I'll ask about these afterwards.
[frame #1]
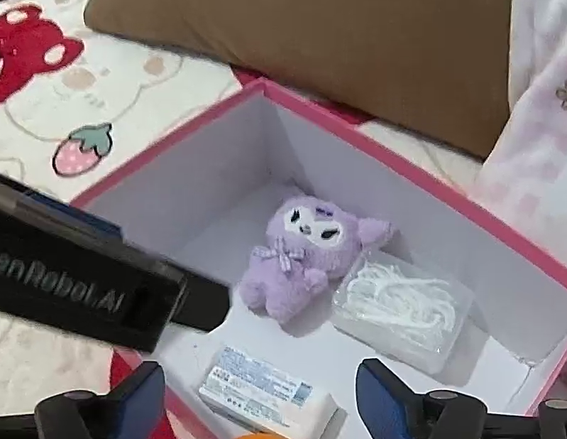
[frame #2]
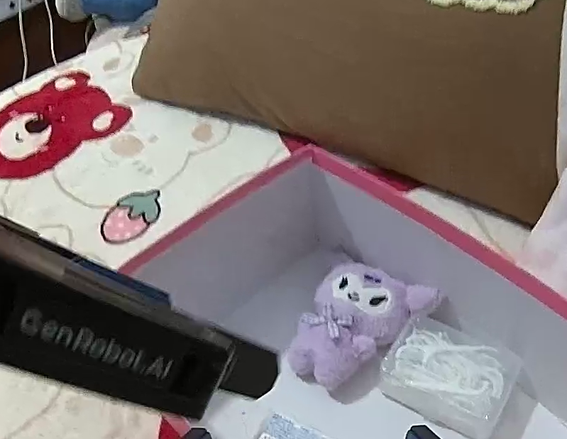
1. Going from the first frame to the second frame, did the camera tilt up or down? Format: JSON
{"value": "up"}
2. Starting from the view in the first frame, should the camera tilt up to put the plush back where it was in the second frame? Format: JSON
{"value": "yes"}
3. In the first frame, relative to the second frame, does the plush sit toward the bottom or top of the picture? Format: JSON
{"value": "top"}
